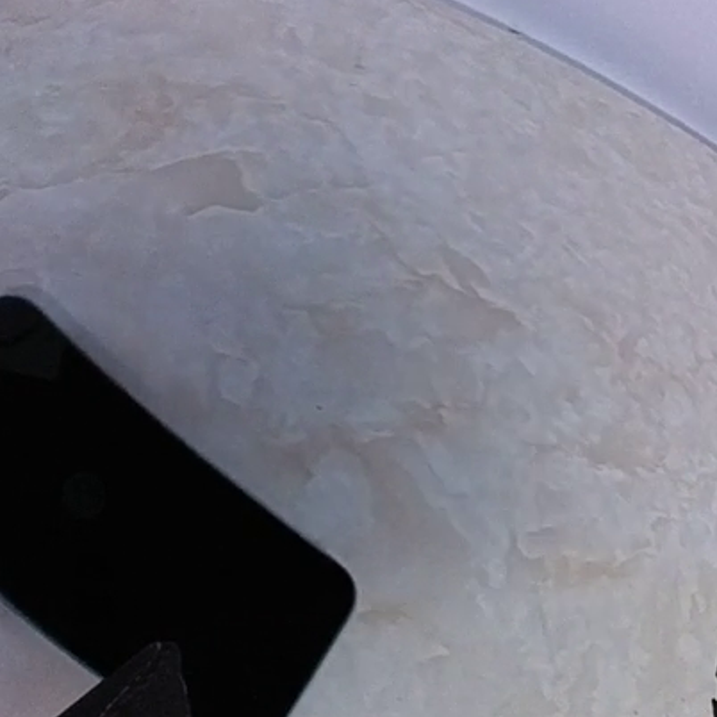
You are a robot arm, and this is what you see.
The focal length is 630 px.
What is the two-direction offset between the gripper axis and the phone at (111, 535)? left 9.3 centimetres and down 2.2 centimetres
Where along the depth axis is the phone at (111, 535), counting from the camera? 15.4 centimetres
